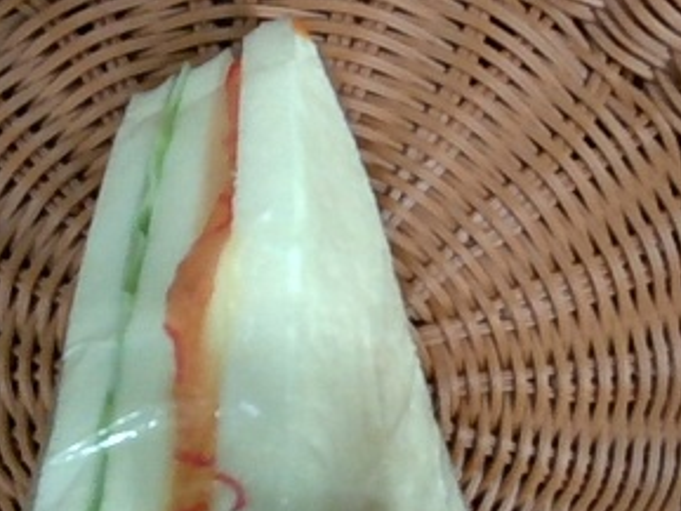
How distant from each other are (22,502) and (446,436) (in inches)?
4.11

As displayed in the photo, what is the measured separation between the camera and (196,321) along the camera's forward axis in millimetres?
149

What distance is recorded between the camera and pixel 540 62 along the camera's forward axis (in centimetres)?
20.1

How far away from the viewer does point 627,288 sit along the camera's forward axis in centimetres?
21.2

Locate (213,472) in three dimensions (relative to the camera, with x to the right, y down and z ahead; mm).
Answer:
(-19, 32, 135)

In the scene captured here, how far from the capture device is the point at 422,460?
175 mm

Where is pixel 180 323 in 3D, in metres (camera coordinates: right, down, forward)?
(-0.026, 0.011, 0.149)

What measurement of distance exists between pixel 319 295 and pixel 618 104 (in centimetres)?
9.1

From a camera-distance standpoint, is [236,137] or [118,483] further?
[236,137]

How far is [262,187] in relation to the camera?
163mm

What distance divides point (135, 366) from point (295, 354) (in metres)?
0.026

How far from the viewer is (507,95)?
0.657ft

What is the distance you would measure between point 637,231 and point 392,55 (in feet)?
0.227

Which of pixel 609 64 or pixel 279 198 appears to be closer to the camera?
pixel 279 198

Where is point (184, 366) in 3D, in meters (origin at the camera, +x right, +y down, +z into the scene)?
(-0.025, 0.017, 0.145)

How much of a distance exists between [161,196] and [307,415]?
0.170 ft

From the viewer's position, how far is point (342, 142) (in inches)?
7.40

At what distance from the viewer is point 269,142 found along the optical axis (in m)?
0.169

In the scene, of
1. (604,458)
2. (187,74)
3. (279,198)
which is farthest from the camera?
(604,458)

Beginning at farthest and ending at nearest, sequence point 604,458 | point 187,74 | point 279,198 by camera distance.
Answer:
point 604,458
point 187,74
point 279,198

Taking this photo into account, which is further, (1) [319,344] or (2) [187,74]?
(2) [187,74]

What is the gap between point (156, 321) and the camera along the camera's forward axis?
151 millimetres

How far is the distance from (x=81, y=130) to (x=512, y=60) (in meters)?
0.097
